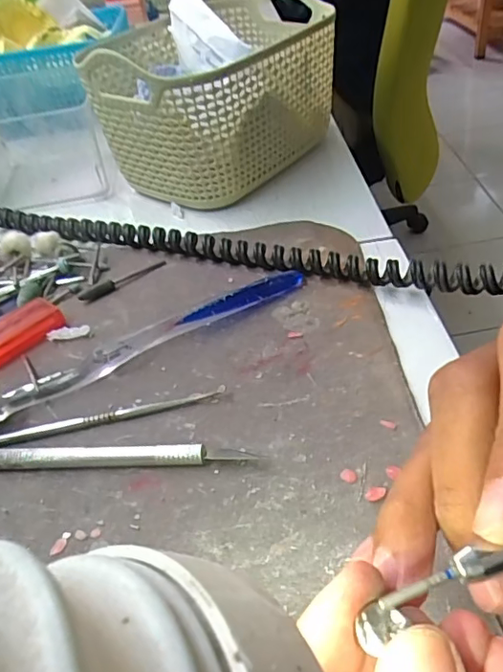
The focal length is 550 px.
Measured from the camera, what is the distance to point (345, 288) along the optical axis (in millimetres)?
289

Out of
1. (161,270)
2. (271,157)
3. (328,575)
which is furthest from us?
(271,157)

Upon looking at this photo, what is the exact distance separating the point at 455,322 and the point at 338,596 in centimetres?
141.4

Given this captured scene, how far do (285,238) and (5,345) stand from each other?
16.5 cm

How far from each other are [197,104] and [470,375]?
258mm

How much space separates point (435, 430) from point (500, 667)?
51 millimetres

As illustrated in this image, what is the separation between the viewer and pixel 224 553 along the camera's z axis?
18.4cm

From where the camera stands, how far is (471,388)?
0.396 ft

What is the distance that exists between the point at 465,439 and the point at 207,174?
277 mm

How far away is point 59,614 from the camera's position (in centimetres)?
4.8

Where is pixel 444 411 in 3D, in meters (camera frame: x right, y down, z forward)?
(0.045, 0.017, 0.123)

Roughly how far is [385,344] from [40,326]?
6.78 inches

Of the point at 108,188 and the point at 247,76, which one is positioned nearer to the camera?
the point at 247,76

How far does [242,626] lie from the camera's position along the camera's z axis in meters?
0.058

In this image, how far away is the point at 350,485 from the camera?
19.6cm

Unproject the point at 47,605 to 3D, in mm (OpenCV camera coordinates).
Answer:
(-18, 24, 48)

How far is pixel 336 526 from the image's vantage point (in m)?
0.185

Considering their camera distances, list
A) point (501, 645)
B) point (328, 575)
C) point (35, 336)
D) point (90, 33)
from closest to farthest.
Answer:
point (501, 645), point (328, 575), point (35, 336), point (90, 33)

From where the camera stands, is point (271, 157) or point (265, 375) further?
point (271, 157)

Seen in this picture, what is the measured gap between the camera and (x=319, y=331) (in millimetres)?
266

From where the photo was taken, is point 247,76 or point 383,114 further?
point 383,114

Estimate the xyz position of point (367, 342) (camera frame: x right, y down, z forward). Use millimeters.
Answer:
(54, 3, 253)

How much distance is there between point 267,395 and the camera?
23.8 cm
